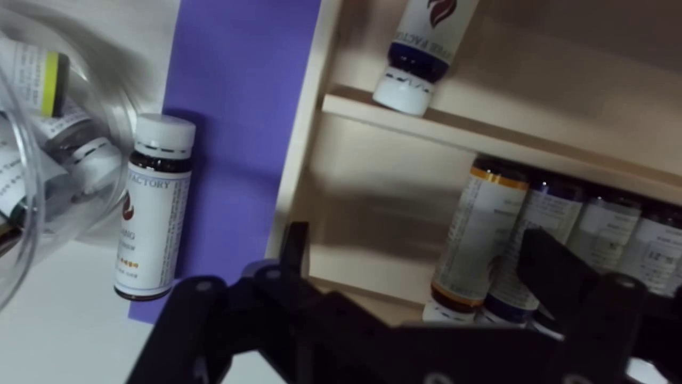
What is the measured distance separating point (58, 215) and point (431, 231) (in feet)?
0.495

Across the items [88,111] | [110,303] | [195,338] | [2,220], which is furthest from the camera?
[110,303]

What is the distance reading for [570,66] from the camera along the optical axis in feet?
0.534

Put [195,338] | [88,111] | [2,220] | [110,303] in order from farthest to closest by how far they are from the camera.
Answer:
[110,303], [88,111], [2,220], [195,338]

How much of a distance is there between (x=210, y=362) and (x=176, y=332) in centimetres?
1.4

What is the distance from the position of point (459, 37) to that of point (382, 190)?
0.069 metres

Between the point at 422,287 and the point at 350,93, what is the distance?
0.321ft

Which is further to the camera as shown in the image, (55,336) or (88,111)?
(55,336)

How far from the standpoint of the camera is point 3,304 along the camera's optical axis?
11.4 centimetres

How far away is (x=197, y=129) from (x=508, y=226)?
13.7 centimetres

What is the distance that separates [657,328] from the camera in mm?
112

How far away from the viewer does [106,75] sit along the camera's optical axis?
0.544 ft

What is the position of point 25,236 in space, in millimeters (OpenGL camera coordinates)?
(-87, -12, -108)

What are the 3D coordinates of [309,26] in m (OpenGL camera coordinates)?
(-0.014, 0.068, -0.160)

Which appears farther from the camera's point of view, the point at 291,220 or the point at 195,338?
the point at 291,220

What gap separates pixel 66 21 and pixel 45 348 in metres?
0.162

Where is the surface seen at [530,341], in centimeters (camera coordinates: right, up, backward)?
(4.4, -3.5, -9.2)

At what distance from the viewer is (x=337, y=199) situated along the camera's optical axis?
17.6cm

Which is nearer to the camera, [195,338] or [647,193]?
[195,338]

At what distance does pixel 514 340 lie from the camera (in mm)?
92

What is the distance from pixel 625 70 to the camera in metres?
0.163

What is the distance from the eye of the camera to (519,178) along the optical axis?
0.503ft

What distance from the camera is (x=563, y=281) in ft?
0.424
